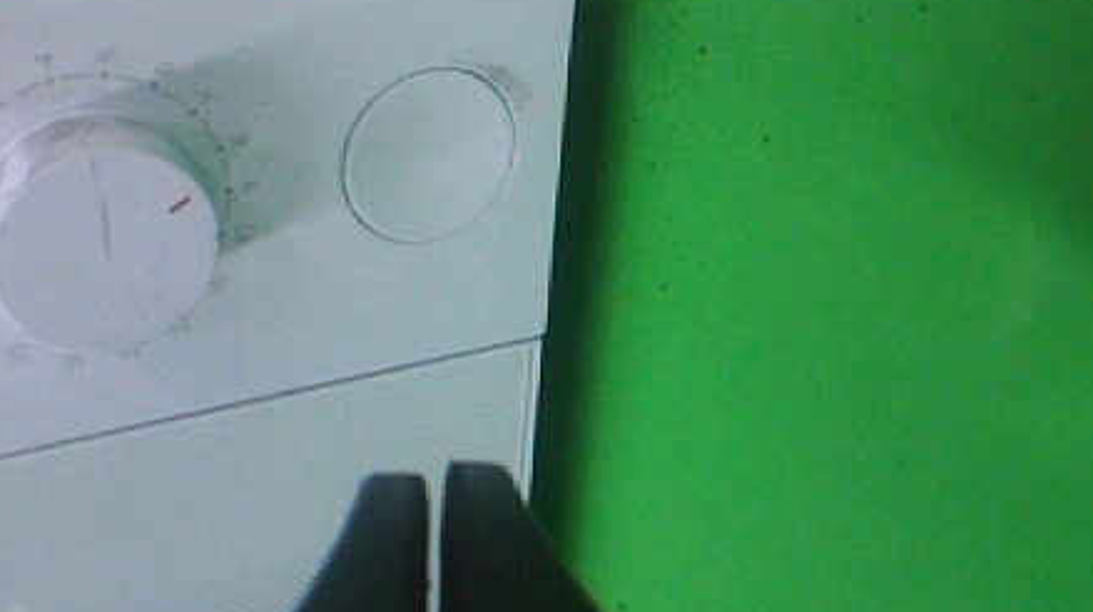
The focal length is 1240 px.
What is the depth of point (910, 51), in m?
0.180
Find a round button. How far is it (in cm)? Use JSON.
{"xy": [429, 150], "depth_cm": 23.1}
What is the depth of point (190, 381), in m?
0.236
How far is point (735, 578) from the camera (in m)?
0.236
